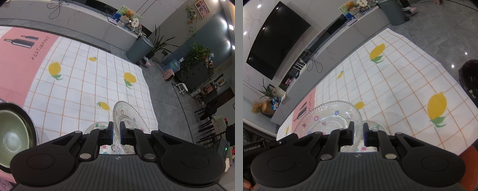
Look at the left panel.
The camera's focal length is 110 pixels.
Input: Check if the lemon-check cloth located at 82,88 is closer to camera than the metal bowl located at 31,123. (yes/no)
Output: no
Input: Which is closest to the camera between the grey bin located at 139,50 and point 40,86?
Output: Between point 40,86 and the grey bin located at 139,50, the nearer to the camera turns out to be point 40,86.
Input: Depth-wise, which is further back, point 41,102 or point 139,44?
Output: Between point 41,102 and point 139,44, the one lying at greater depth is point 139,44.
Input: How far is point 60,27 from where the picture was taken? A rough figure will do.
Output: Point 60,27 lies at roughly 1.09 m from the camera.
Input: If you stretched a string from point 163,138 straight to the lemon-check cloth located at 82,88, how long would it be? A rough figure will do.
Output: The estimated distance from the lemon-check cloth located at 82,88 to point 163,138 is 0.33 m.
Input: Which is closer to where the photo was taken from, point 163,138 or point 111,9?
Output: Comparing point 163,138 with point 111,9, the nearer to the camera is point 163,138.
